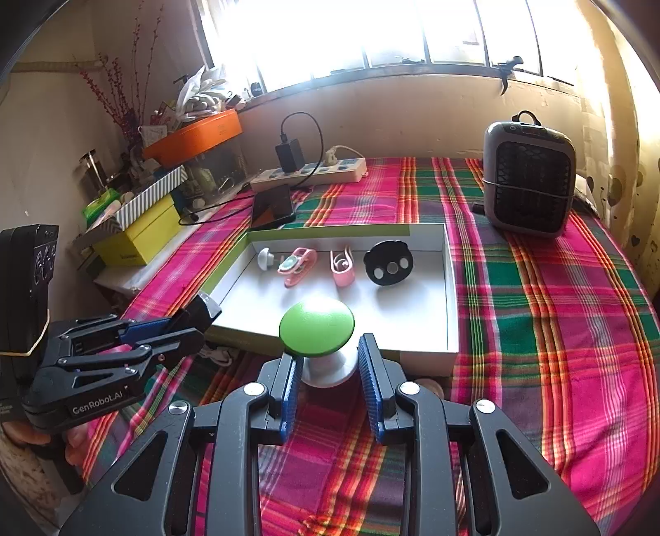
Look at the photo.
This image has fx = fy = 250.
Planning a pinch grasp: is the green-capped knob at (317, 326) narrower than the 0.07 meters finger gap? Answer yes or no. yes
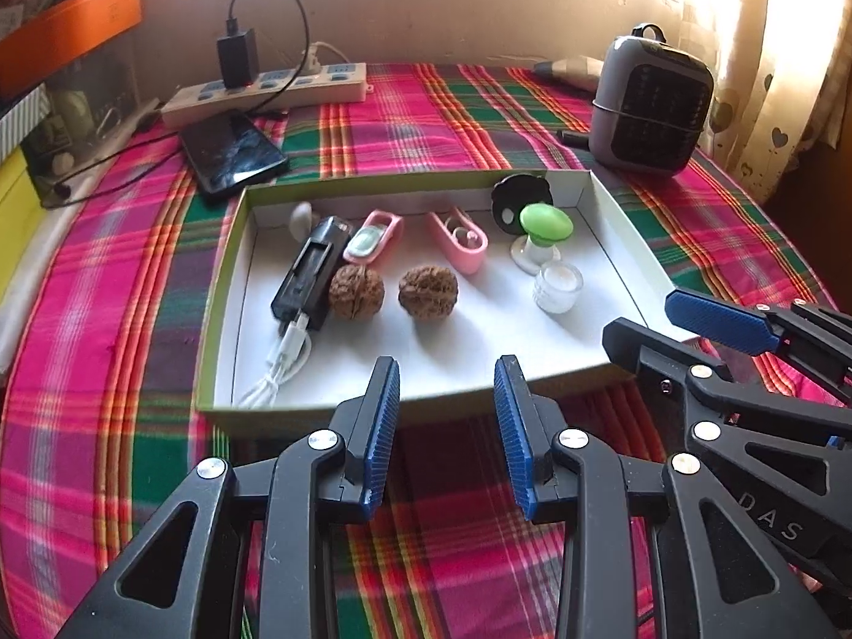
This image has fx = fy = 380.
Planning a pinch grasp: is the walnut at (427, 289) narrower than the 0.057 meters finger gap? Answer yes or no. yes
